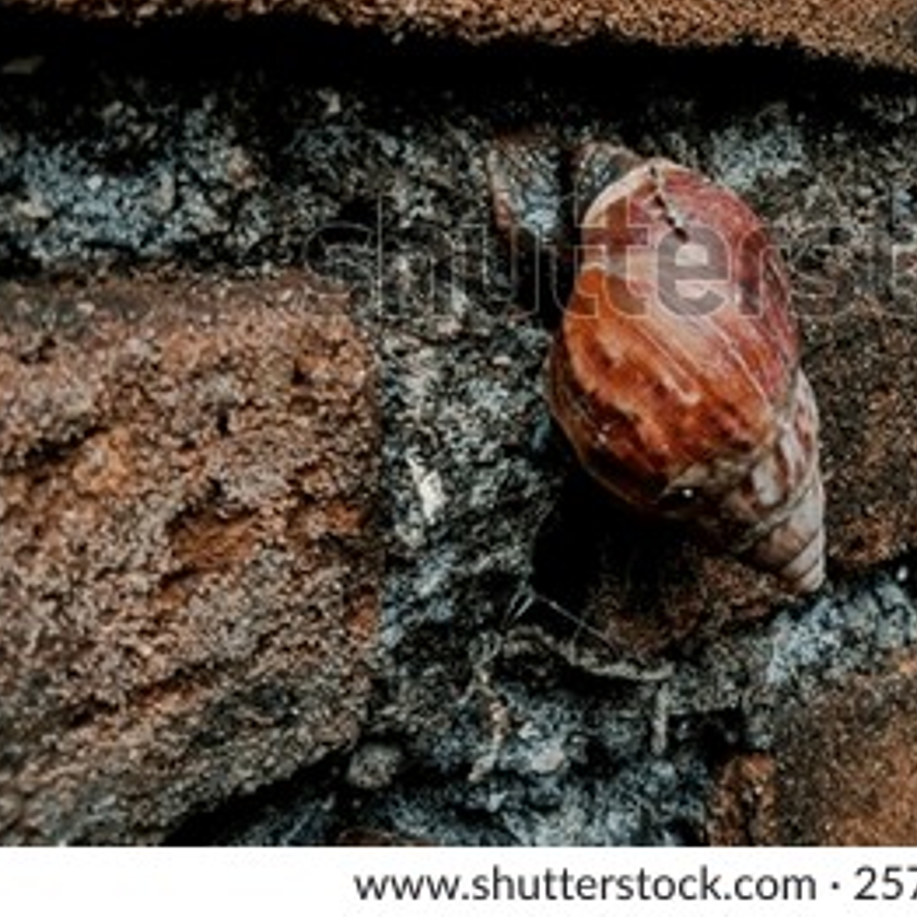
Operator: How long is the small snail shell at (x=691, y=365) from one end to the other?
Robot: It comes to about 0.065m.
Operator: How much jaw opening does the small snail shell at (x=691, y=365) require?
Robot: It measures about 0.035m.
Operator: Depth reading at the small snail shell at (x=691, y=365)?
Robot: I'd estimate 0.317m.
